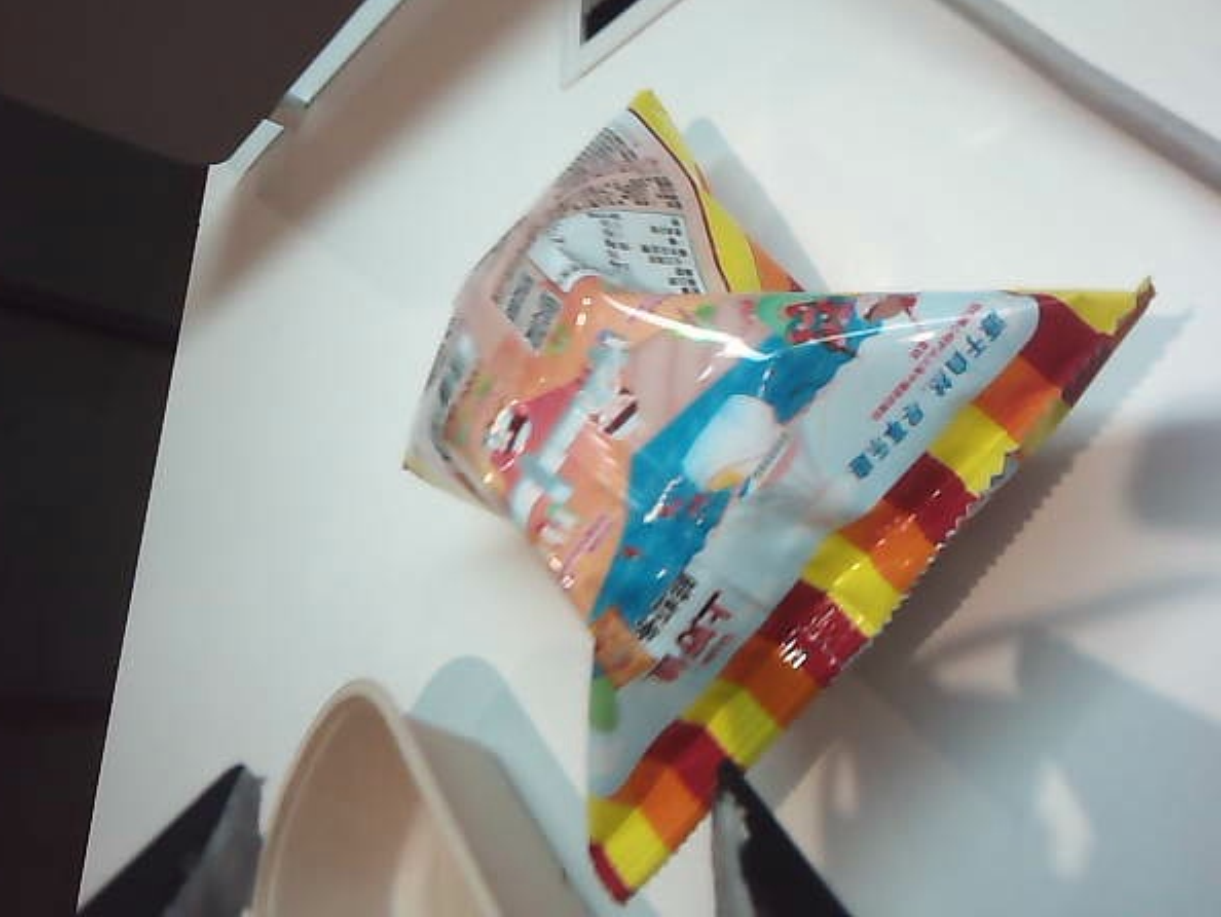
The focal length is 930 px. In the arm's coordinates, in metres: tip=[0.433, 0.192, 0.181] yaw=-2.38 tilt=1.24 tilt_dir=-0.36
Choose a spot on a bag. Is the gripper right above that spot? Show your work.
Bag: pixel (728, 486)
Going straight down, the gripper lands at: (1118, 843)
Error right in the picture ≈ -0.018 m
Error up in the picture ≈ 0.054 m
Picture right, in the arm's axes = (cos(yaw), sin(yaw)) = (cos(-2.38), sin(-2.38)) = (-0.724, -0.690)
Picture up, in the arm's axes = (-sin(yaw), cos(yaw)) = (0.690, -0.724)
Move = error right * picture right + error up * picture up = -0.018 * (-0.724, -0.690) + 0.054 * (0.690, -0.724) = (0.050, -0.027) m
New position = tip + move = (0.433, 0.192) + (0.050, -0.027) = (0.483, 0.165) m
Distance to move = sqrt(0.050^2 + (-0.027)^2) = 0.057 m
Lined up (within 0.02 m)? 0.057 >= 0.02, so no
